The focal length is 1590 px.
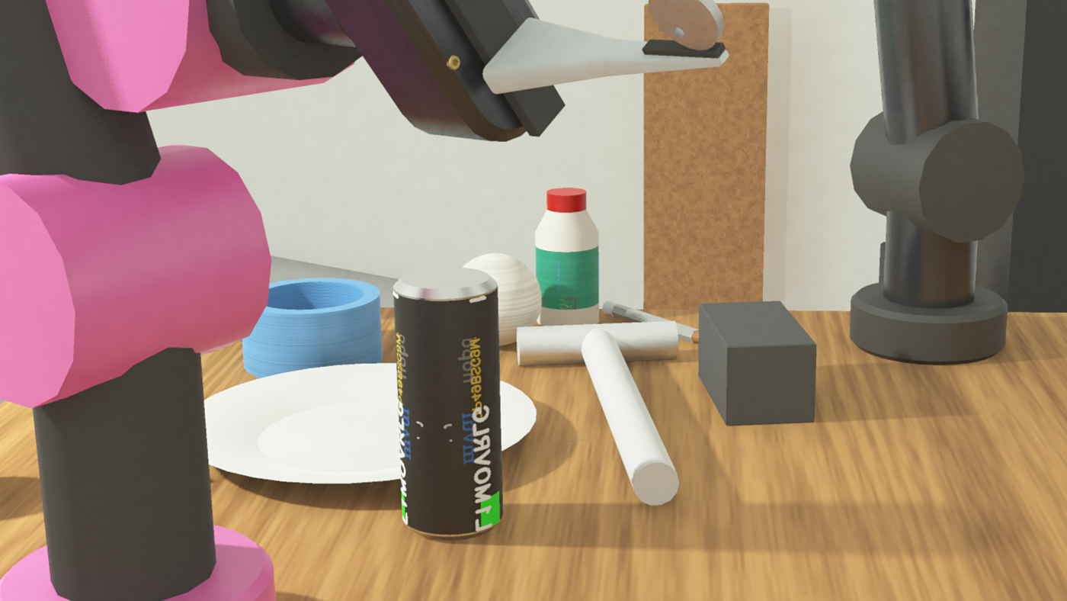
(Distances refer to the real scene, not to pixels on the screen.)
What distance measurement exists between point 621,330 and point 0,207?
1.809 feet

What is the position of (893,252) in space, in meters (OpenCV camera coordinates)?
(0.251, -0.034, 1.107)

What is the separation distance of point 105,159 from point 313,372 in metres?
0.422

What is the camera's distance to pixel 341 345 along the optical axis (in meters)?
1.076

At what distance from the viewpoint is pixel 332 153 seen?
16.811ft

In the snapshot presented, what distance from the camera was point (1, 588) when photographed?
691 mm

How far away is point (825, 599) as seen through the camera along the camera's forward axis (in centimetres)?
74.6

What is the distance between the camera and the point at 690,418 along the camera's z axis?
993mm

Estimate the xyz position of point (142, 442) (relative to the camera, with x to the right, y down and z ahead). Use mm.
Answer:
(-161, 59, 656)

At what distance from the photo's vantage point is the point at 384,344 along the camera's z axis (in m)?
1.159

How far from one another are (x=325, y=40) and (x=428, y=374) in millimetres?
252

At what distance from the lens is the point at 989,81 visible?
2.357 meters

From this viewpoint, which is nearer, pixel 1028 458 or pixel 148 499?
pixel 148 499

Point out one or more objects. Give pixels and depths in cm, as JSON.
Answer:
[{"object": "hammer", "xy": [616, 388], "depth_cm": 97.4}, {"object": "block", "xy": [757, 363], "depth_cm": 96.8}]

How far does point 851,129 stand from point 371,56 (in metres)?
3.571

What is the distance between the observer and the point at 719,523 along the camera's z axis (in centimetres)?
83.3

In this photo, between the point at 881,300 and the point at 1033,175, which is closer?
the point at 881,300

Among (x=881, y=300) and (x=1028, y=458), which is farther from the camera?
(x=881, y=300)
